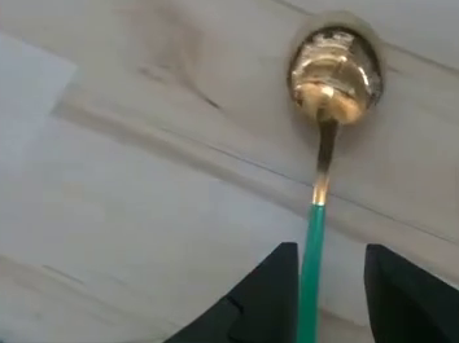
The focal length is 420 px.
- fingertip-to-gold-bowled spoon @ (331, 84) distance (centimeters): 6.0
